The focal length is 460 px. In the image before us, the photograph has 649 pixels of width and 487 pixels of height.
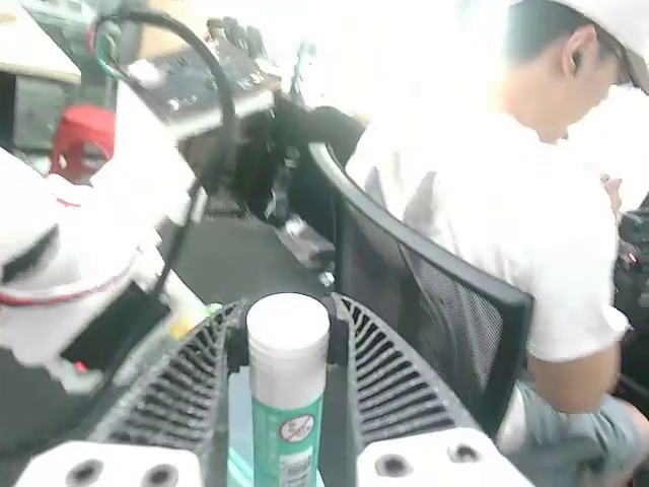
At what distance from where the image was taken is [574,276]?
510mm

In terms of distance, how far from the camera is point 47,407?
0.384m

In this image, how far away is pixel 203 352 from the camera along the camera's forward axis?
0.101m

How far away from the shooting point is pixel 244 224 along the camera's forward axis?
0.797 meters

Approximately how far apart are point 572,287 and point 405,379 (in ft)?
1.625

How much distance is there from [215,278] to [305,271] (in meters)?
0.153

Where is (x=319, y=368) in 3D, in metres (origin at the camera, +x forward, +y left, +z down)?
(0.124, 0.000, 0.035)

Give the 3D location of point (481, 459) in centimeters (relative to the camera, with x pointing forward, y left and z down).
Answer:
(7.4, -2.6, 3.5)

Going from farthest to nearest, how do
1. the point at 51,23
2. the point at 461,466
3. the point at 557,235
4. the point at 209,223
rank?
the point at 51,23 > the point at 209,223 > the point at 557,235 > the point at 461,466

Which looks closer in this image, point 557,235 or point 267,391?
point 267,391

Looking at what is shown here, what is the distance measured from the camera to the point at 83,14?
196.7 cm

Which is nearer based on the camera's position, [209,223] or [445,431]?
[445,431]

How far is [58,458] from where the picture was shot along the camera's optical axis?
0.237 feet

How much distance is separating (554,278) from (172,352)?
1.665 feet

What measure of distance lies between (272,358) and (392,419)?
0.134ft

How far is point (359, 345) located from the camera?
4.17 inches

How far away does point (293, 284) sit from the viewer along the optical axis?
67.5cm

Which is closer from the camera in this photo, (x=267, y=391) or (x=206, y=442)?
(x=206, y=442)

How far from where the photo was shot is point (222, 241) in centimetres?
72.3

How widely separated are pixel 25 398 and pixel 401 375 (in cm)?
40.5

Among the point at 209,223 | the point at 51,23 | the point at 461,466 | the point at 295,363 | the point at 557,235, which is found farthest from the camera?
the point at 51,23

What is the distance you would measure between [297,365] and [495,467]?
0.056 meters

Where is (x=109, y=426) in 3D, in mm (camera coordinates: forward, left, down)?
(81, 37, 33)
